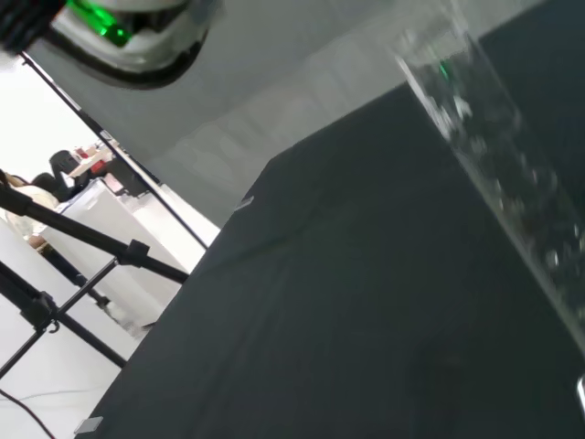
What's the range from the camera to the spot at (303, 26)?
about 6 ft
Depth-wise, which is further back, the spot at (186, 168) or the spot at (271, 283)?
the spot at (186, 168)
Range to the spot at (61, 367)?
about 8 ft
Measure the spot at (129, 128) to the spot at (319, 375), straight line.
about 7 ft
